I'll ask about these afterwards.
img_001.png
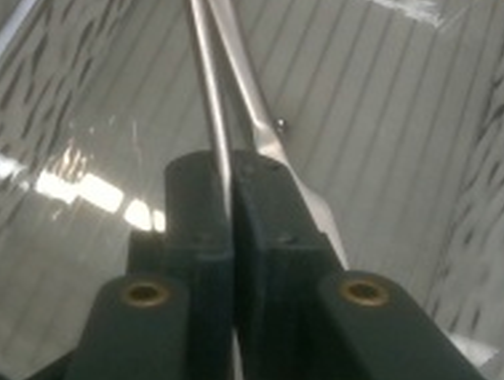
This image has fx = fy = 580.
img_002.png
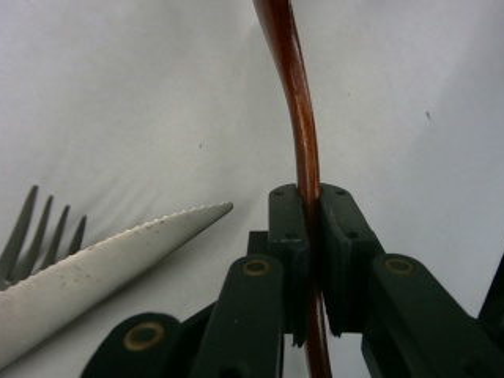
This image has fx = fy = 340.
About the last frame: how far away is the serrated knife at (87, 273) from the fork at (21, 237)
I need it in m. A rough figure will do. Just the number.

0.04

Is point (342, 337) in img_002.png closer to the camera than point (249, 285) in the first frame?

No.

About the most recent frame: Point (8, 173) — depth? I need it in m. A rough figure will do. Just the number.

0.13

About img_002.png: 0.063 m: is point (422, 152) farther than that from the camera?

Yes.

